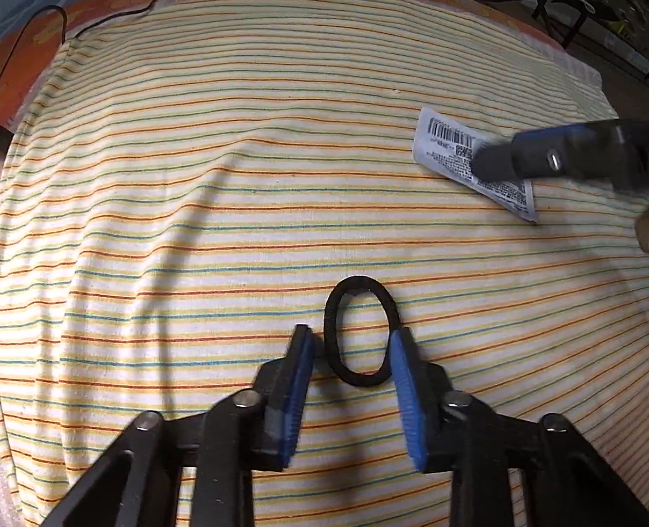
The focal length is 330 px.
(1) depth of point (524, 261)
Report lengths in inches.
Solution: Approx. 6 in.
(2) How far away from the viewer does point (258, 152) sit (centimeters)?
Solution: Approx. 15 cm.
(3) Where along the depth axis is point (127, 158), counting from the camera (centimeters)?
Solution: Approx. 14 cm.
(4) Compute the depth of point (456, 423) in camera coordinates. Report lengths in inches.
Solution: Approx. 3 in.
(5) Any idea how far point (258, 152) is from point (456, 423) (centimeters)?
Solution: Approx. 14 cm.
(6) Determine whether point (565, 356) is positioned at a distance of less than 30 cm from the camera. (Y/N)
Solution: Y.
